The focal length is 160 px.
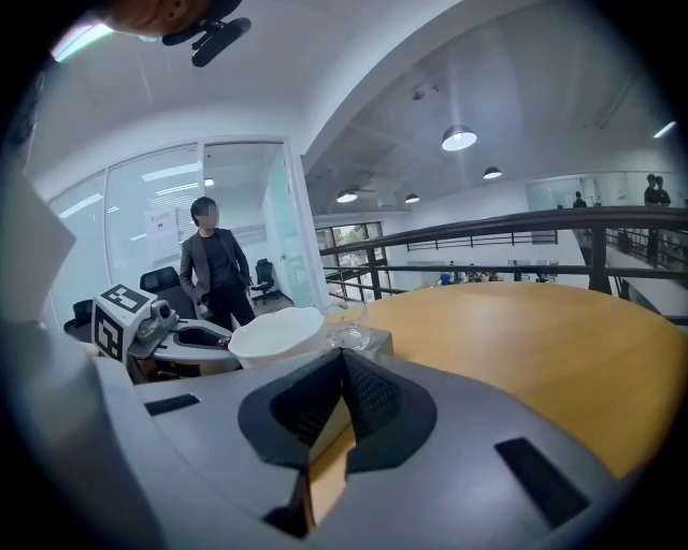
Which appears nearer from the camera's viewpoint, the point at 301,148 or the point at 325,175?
the point at 301,148

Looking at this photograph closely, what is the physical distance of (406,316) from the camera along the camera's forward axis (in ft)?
1.41

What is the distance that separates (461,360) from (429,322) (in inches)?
5.75

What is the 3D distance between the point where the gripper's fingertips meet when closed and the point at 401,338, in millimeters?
279

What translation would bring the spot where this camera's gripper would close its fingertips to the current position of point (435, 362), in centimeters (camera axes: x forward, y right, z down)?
(13.3, 16.4, 10.4)

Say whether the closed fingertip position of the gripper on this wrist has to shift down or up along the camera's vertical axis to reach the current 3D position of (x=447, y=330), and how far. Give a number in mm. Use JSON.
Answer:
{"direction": "down", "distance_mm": 77}

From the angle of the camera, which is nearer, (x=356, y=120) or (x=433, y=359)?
(x=433, y=359)

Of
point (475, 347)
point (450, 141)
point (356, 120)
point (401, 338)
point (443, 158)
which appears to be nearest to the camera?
point (475, 347)

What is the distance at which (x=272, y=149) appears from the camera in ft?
5.02

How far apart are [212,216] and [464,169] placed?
5809 mm

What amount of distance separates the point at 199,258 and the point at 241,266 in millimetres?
345

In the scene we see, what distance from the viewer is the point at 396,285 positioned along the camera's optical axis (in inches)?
257.87

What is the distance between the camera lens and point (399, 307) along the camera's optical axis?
494 mm

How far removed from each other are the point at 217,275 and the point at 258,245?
308.1cm

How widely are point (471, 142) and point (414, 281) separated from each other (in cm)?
572.6

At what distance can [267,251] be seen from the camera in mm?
3965

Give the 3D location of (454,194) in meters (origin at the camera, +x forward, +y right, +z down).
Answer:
(4.526, 3.614, -2.573)

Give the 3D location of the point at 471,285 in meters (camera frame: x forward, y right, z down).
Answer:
(0.510, 0.463, 0.048)

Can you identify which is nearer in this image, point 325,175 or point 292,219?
point 292,219

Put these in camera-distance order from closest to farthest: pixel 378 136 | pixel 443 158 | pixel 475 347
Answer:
pixel 475 347
pixel 378 136
pixel 443 158

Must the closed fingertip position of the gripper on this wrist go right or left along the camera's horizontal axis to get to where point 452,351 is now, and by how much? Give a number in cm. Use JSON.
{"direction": "right", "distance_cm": 20.4}

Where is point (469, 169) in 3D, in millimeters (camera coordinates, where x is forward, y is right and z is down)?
(3530, 3551, -2963)

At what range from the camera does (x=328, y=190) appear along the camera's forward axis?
4.43 m

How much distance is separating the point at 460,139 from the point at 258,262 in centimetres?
462.0

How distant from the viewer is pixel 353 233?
5773mm

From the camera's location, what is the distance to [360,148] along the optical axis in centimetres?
323.0

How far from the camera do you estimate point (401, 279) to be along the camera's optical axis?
6.40 meters
